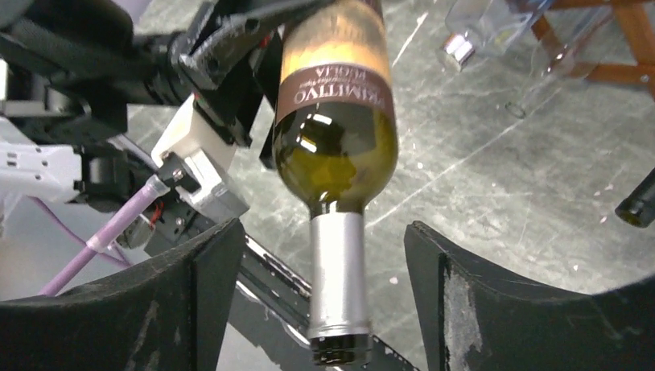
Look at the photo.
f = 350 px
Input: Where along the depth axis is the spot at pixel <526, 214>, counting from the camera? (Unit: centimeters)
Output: 43.1 cm
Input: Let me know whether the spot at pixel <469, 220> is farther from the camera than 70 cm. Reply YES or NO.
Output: NO
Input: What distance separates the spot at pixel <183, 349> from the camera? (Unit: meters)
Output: 0.095 m
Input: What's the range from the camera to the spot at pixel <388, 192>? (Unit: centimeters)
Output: 48.7 cm
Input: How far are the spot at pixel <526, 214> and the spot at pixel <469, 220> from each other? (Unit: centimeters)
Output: 6.9 cm
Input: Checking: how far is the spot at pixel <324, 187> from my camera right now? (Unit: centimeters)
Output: 18.0 cm
